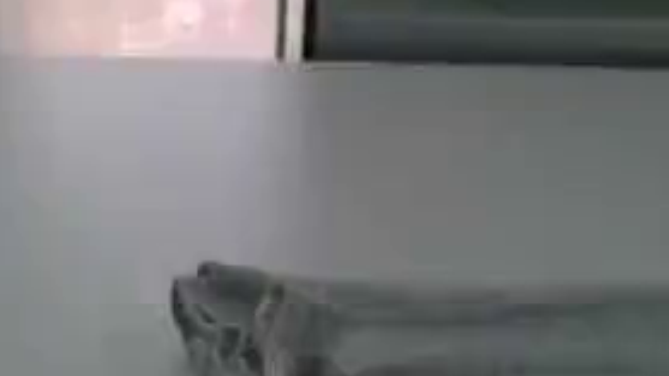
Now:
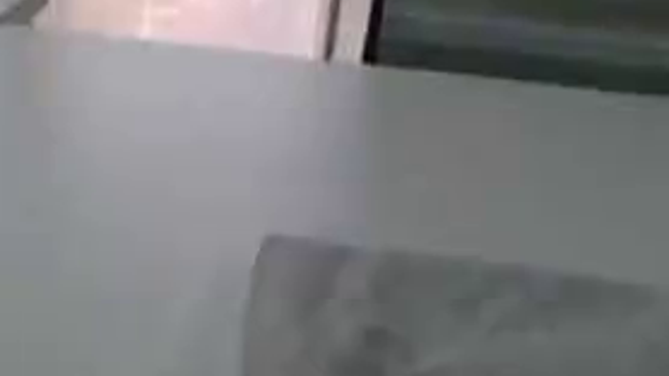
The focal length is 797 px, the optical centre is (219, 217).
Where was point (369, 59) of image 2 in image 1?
[308, 56]
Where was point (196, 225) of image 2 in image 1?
[84, 209]
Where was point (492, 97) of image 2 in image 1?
[394, 80]
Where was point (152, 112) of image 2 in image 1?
[61, 117]
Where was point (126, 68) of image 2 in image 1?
[43, 82]
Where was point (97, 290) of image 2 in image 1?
out of view
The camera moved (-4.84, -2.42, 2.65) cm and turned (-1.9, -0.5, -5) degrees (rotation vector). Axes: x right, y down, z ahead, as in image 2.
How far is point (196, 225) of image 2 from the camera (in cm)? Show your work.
In image 1: (84, 209)
Lens distortion: small
Corrected for the turn = (84, 209) rotated by (1.9, 0.5, 5) degrees = (93, 171)
Disparity in x = 93 - 196 = -103 px
Pixels from centre = 93 - 219 = -126 px
Depth = (focal length * move right - pixels from centre * move ahead) / disparity = (797 * (-4.84) - (-126) * 2.65) / (-103) = (-3857.48 - (-333.9)) / (-103) = -3523.58 / (-103) = 34.2 cm
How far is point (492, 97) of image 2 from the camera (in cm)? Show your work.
In image 1: (394, 80)
Lens distortion: small
Corrected for the turn = (394, 80) rotated by (1.9, 0.5, 5) degrees = (415, 69)
Disparity in x = 415 - 492 = -77 px
Pixels from centre = 415 - 219 = 196 px
Depth = (focal length * move right - pixels from centre * move ahead) / disparity = (797 * (-4.84) - 196 * 2.65) / (-77) = (-3857.48 - 519.4) / (-77) = -4376.88 / (-77) = 56.8 cm
